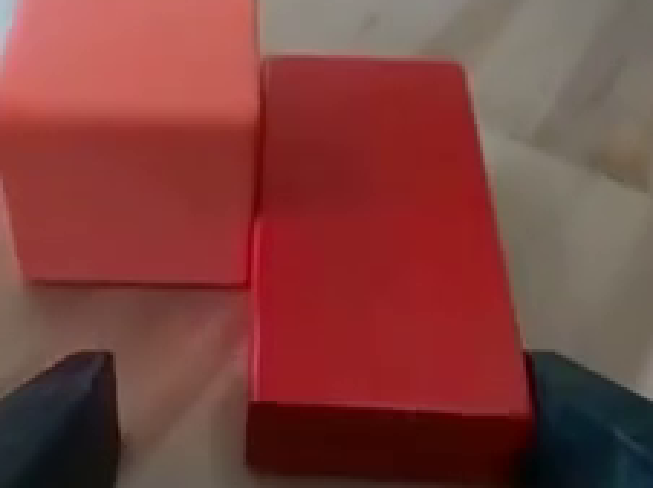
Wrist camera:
- Width across the red block seen at (388,371), please. Tell me briefly.
- It's about 2.8 cm across.
- Can you tell how far the red block seen at (388,371) is from the camera? Tell me briefly.
- Estimated at 9.6 cm.
- In this picture, how far from the camera is the orange block seen at (125,93)? Tell me briefly.
- 10.1 cm or so.
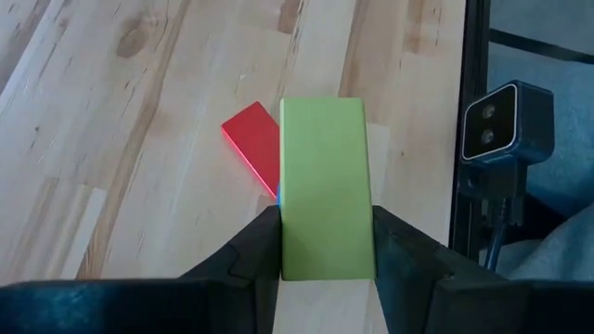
- Width across the green block seen at (327,213), please. Tell me briefly.
- It's about 2.9 cm across.
- Can you tell how far the red block seen at (251,130) is from the camera? Tell me briefly.
- Estimated at 19.5 cm.
- In this picture, how far from the camera is the green block seen at (327,213)? Tell me briefly.
- 9.6 cm or so.
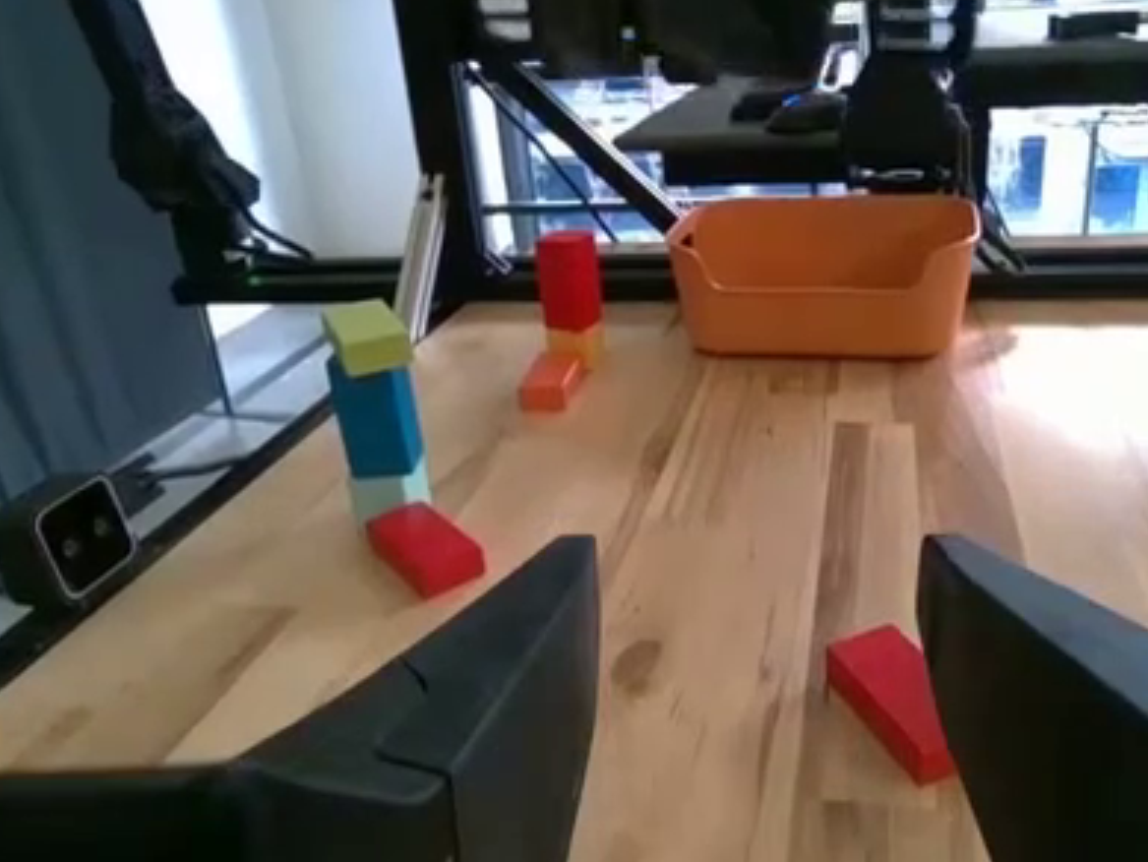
- Can you tell how far the red block seen at (432,553) is from the camera? Tell me briefly.
- Estimated at 42.4 cm.
- In this picture, how far from the camera is the green block seen at (364,332)? Tell me briefly.
- 42.2 cm or so.
